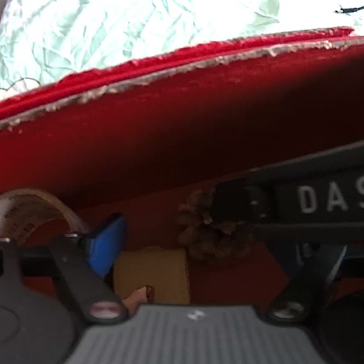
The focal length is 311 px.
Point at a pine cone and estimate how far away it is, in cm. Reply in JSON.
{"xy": [210, 234], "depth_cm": 18.1}
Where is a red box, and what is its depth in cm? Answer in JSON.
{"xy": [147, 125], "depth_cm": 14.3}
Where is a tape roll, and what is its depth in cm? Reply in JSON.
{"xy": [22, 212], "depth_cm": 18.1}
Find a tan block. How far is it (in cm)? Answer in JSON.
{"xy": [152, 275], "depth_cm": 16.3}
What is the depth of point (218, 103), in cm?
14.3
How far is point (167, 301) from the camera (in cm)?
15.5
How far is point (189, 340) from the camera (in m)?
0.052
